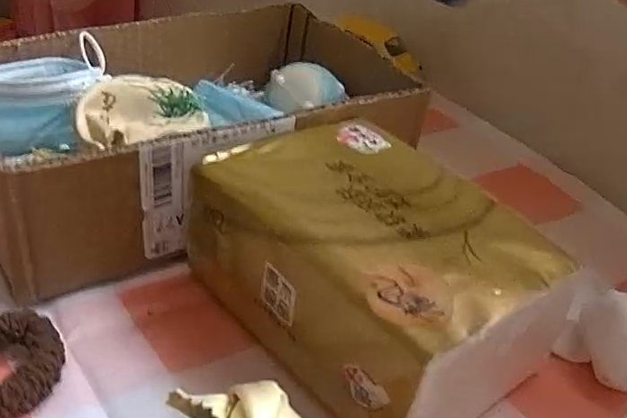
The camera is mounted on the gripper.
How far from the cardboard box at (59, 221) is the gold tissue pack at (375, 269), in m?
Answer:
My estimate is 0.126 metres.
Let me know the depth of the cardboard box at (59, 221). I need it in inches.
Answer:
That's 10.1 inches.
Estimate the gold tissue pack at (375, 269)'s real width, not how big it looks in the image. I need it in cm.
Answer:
I'd estimate 14.2 centimetres.
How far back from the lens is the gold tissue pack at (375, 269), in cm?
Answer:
It's about 22.1 centimetres away.
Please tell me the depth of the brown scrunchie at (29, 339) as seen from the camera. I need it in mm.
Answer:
Depth: 244 millimetres.
